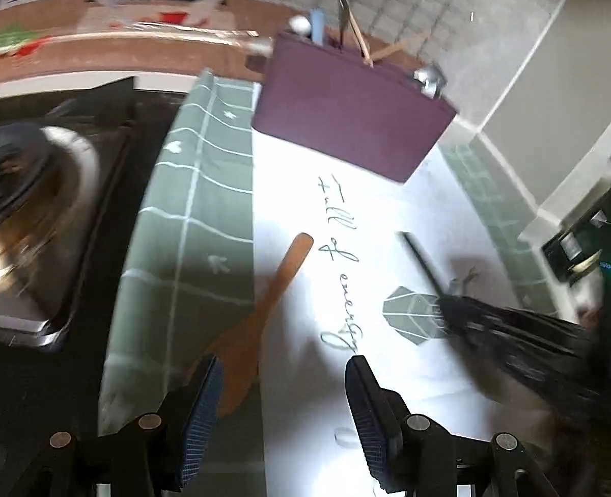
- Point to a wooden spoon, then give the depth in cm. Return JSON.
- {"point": [261, 312], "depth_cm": 17.9}
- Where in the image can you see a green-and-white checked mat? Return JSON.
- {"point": [200, 220]}
